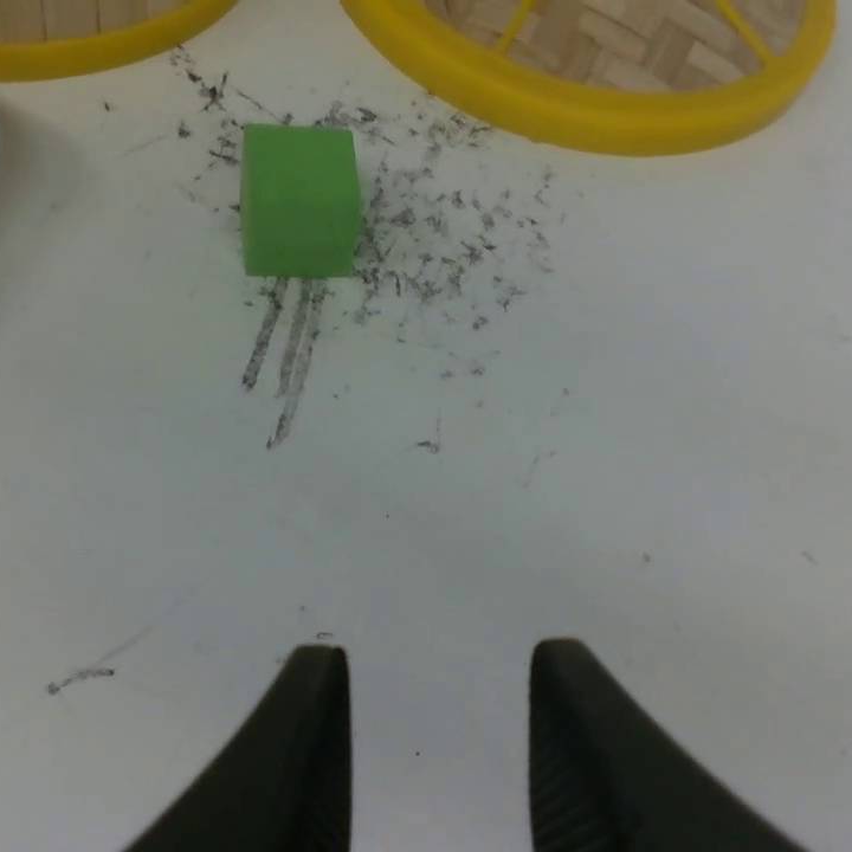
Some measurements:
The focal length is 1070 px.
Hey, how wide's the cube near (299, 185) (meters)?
0.04
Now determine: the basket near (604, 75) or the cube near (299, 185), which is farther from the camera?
basket
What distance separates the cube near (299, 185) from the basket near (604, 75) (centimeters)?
14
